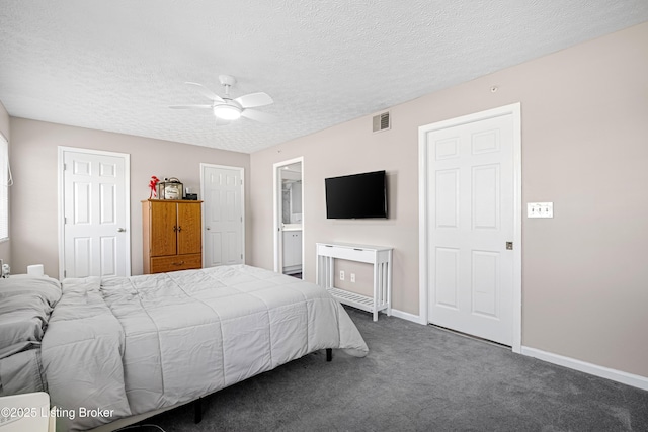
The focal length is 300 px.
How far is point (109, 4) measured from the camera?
74.0 inches

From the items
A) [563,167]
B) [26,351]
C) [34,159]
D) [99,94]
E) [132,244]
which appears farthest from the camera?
[132,244]

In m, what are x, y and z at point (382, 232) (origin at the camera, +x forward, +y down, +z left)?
(3.80, 0.20, -0.73)

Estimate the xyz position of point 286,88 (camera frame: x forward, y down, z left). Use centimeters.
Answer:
(312, -131, 39)

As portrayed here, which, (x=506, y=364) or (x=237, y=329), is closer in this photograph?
(x=237, y=329)

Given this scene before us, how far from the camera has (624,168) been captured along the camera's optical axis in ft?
7.14

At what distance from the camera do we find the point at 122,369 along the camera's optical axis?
1512 millimetres

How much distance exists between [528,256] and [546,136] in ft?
3.36

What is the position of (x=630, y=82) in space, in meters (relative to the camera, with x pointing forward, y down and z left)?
(2.16, -0.95, -2.19)

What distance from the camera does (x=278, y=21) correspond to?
207 cm

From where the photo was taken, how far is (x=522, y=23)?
6.88 feet

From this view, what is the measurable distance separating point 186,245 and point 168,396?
11.4 ft

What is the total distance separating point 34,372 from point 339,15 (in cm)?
256

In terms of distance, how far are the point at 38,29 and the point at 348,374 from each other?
11.0ft

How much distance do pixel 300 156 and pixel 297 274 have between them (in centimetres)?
256

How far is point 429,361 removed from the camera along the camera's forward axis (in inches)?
99.8

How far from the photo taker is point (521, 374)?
231 centimetres

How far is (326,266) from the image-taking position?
4410mm

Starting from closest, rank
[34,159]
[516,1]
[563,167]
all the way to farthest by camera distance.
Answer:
[516,1], [563,167], [34,159]

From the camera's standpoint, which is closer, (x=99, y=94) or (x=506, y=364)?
(x=506, y=364)

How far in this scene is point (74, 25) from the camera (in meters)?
2.08

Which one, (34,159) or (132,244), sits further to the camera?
(132,244)

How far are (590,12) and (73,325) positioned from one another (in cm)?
365
